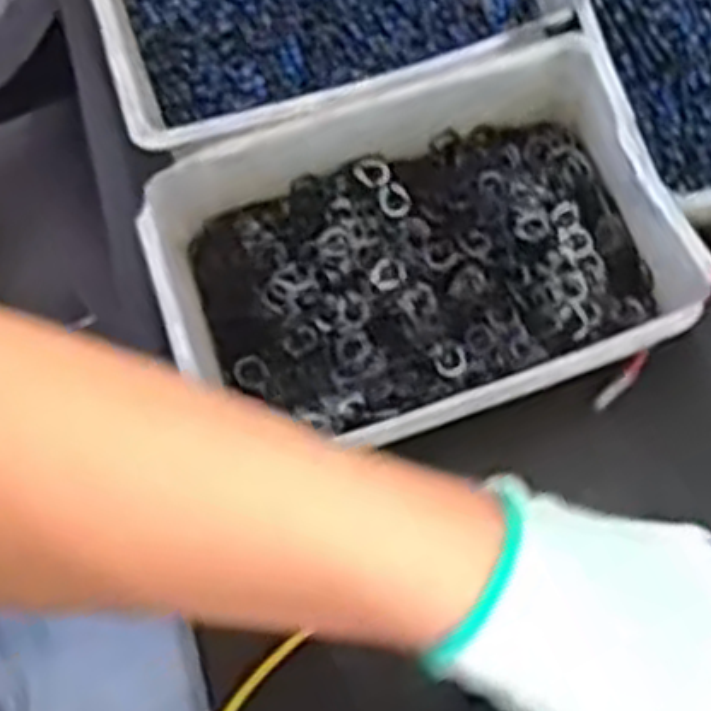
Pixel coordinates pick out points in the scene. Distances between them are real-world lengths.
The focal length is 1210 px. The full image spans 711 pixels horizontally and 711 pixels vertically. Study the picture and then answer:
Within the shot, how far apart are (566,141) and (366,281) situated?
0.113m

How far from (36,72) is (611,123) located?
52.9 centimetres

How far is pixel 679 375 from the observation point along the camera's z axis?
1.658 ft

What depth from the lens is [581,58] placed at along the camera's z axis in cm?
50.5

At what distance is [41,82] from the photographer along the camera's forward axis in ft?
2.903

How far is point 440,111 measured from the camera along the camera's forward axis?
1.668 feet

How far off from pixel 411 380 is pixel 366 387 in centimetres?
1.8

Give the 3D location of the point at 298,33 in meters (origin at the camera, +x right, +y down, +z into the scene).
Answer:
(-0.027, -0.151, 0.557)

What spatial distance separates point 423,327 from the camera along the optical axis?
0.487 metres

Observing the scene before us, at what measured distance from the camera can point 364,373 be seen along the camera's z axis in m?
0.488

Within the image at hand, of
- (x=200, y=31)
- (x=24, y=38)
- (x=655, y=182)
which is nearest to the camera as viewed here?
(x=655, y=182)

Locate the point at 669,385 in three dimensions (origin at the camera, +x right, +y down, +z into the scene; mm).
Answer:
(133, 12, 505)

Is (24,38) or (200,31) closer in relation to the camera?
(200,31)

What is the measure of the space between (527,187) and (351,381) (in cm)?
11.2

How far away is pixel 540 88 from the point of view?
1.680 feet

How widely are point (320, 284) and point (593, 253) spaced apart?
0.115m

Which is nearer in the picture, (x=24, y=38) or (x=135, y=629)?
(x=135, y=629)

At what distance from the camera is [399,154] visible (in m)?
0.517

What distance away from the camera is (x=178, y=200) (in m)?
0.495

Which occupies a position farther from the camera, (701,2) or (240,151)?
(701,2)

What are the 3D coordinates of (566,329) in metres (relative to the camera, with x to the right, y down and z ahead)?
(0.086, -0.011, 0.489)

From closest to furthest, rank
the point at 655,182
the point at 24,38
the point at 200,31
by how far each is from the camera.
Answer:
1. the point at 655,182
2. the point at 200,31
3. the point at 24,38

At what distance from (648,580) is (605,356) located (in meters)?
0.111
